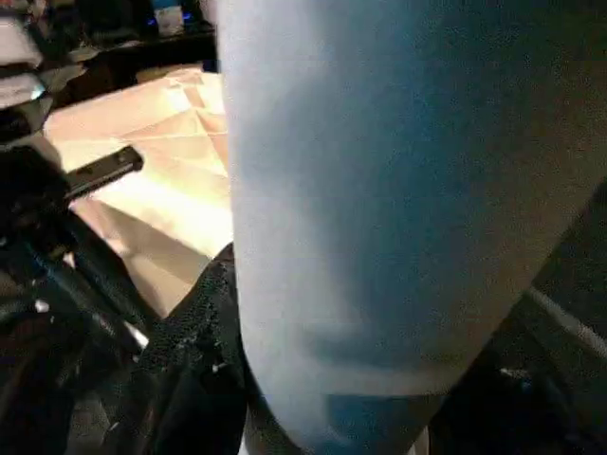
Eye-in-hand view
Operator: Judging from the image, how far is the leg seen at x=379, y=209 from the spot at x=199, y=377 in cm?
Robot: 4.3 centimeters
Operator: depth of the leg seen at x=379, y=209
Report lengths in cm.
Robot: 4.4 centimeters
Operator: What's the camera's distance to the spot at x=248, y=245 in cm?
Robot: 5.7 centimeters
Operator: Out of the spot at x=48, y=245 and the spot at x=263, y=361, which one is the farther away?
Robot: the spot at x=48, y=245
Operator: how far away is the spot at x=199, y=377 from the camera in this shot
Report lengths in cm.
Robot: 6.4 centimeters
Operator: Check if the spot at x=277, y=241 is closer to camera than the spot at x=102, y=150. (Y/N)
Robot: Y
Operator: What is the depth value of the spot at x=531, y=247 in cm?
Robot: 4.8 centimeters
